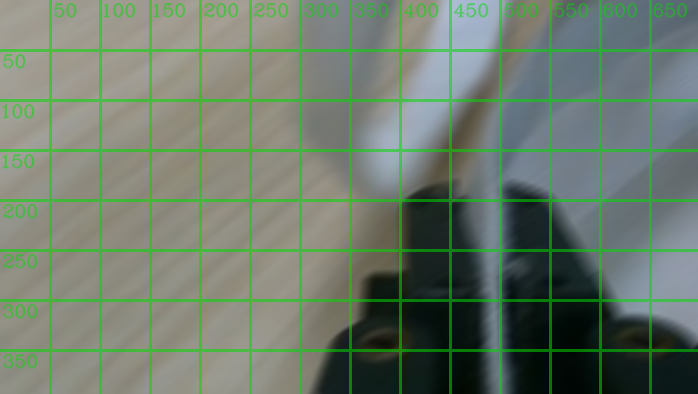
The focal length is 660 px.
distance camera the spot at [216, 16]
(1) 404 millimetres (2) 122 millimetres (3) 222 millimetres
3
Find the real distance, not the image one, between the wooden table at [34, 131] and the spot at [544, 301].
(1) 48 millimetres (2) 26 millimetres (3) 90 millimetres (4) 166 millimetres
4
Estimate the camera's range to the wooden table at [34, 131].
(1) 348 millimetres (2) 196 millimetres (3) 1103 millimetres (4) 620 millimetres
2
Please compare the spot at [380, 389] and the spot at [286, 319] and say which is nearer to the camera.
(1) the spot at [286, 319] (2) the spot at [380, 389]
2
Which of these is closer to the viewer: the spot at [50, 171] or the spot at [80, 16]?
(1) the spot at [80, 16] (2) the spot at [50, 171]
2
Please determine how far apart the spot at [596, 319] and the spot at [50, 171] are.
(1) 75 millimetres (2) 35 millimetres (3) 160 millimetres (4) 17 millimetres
3
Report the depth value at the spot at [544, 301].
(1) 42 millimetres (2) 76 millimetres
2
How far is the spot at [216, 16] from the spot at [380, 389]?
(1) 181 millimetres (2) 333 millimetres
1
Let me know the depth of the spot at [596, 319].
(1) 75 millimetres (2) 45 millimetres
1
